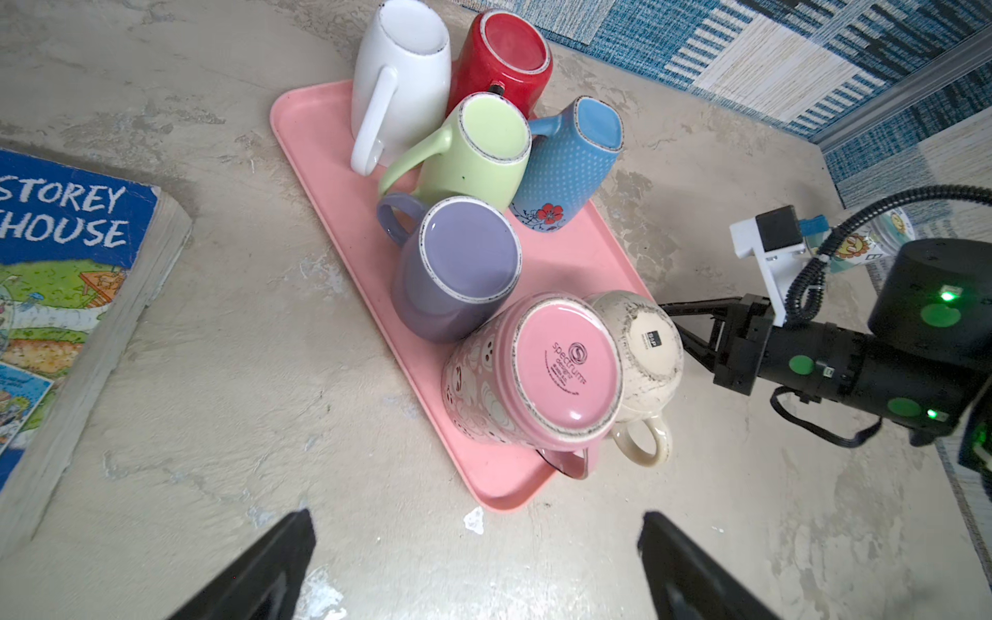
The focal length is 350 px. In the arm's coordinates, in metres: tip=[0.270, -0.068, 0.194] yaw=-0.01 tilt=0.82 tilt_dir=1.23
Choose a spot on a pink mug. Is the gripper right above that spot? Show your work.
Pink mug: at (532, 380)
Going straight down, the gripper lands at: (391, 444)
Offset right in the picture ≈ 0.057 m
Offset up in the picture ≈ 0.037 m
Picture right, in the arm's axes = (cos(yaw), sin(yaw)) = (cos(-0.01), sin(-0.01)) = (1.000, -0.010)
Picture up, in the arm's axes = (-sin(yaw), cos(yaw)) = (0.010, 1.000)
Move = offset right × picture right + offset up × picture up = 0.057 × (1.000, -0.010) + 0.037 × (0.010, 1.000) = (0.057, 0.036) m
Target = tip + move = (0.270, -0.068) + (0.057, 0.036) = (0.327, -0.032) m
Length of the move = √(0.057² + 0.036²) = 0.067 m
Lined up (within 0.02 m)? 0.067 ≥ 0.02, so no
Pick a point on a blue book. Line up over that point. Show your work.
Blue book: at (94, 233)
Going straight down, the gripper lands at: (391, 444)
Offset right in the picture ≈ -0.189 m
Offset up in the picture ≈ 0.120 m
Picture right, in the arm's axes = (cos(yaw), sin(yaw)) = (cos(-0.01), sin(-0.01)) = (1.000, -0.010)
Picture up, in the arm's axes = (-sin(yaw), cos(yaw)) = (0.010, 1.000)
Move = offset right × picture right + offset up × picture up = -0.189 × (1.000, -0.010) + 0.120 × (0.010, 1.000) = (-0.188, 0.122) m
Target = tip + move = (0.270, -0.068) + (-0.188, 0.122) = (0.082, 0.054) m
Length of the move = √((-0.188)² + 0.122²) = 0.224 m
Lined up before moving (within 0.02 m)? 0.224 ≥ 0.02, so no
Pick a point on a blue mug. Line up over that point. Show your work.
Blue mug: at (576, 147)
Going straight down, the gripper lands at: (391, 444)
Offset right in the picture ≈ 0.123 m
Offset up in the picture ≈ 0.213 m
Picture right, in the arm's axes = (cos(yaw), sin(yaw)) = (cos(-0.01), sin(-0.01)) = (1.000, -0.010)
Picture up, in the arm's axes = (-sin(yaw), cos(yaw)) = (0.010, 1.000)
Move = offset right × picture right + offset up × picture up = 0.123 × (1.000, -0.010) + 0.213 × (0.010, 1.000) = (0.125, 0.212) m
Target = tip + move = (0.270, -0.068) + (0.125, 0.212) = (0.395, 0.144) m
Length of the move = √(0.125² + 0.212²) = 0.246 m
Lined up before moving (within 0.02 m)? 0.246 ≥ 0.02, so no
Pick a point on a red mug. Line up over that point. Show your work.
Red mug: at (504, 61)
Going straight down, the gripper lands at: (391, 444)
Offset right in the picture ≈ 0.066 m
Offset up in the picture ≈ 0.287 m
Picture right, in the arm's axes = (cos(yaw), sin(yaw)) = (cos(-0.01), sin(-0.01)) = (1.000, -0.010)
Picture up, in the arm's axes = (-sin(yaw), cos(yaw)) = (0.010, 1.000)
Move = offset right × picture right + offset up × picture up = 0.066 × (1.000, -0.010) + 0.287 × (0.010, 1.000) = (0.069, 0.286) m
Target = tip + move = (0.270, -0.068) + (0.069, 0.286) = (0.339, 0.218) m
Length of the move = √(0.069² + 0.286²) = 0.294 m
Lined up before moving (within 0.02 m)? 0.294 ≥ 0.02, so no
